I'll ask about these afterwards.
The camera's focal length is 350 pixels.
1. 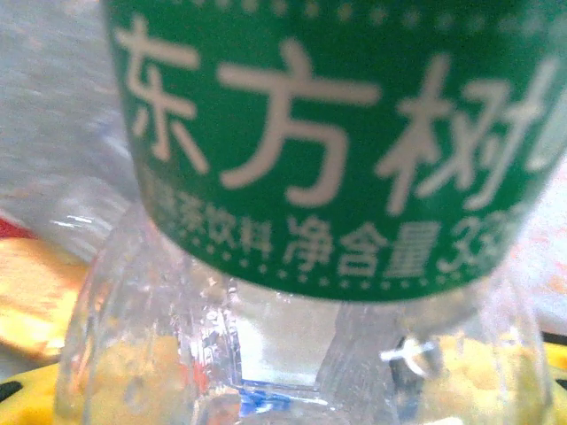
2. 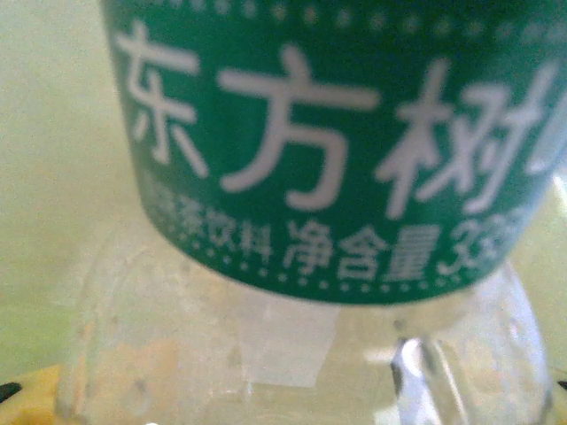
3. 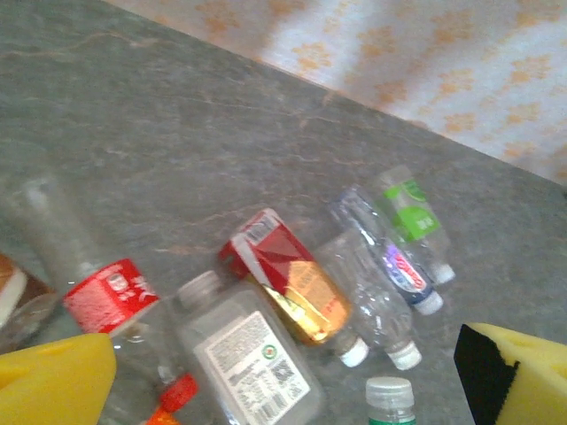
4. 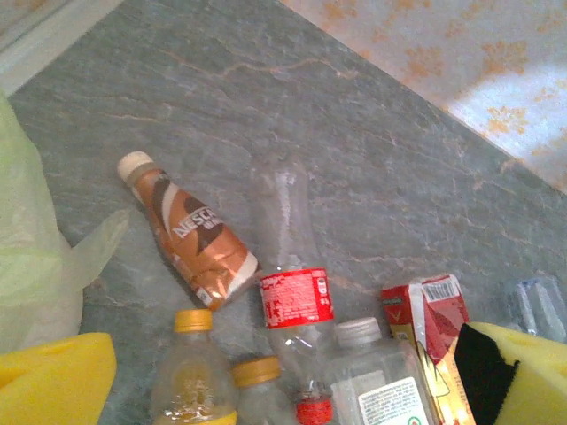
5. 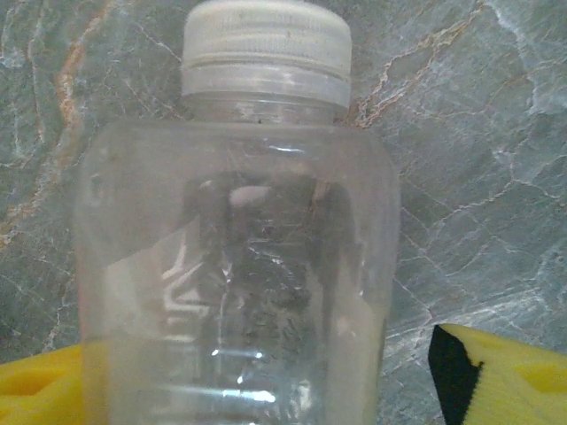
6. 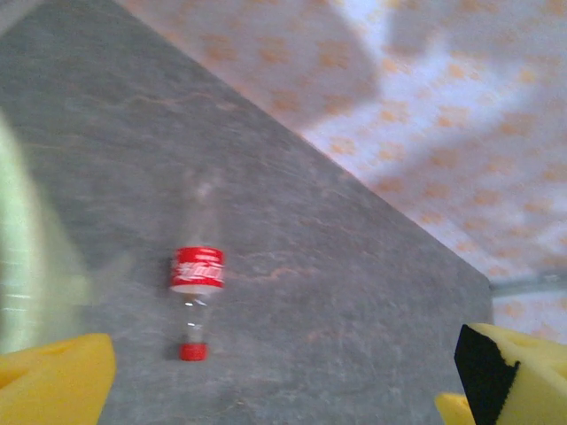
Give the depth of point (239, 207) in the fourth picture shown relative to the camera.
36.9 cm
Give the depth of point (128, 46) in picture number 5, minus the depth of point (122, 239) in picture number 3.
-21.8 cm
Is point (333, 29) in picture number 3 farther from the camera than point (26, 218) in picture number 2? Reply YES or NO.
YES
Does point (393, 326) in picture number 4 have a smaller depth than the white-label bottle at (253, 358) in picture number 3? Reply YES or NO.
NO
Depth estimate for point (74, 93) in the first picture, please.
34.3 cm
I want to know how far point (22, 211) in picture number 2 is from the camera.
26.2 cm
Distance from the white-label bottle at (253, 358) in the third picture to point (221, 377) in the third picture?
3.1 cm
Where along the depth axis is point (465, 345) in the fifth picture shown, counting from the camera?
7.6 cm
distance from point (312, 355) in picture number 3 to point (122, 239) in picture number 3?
23.4 cm
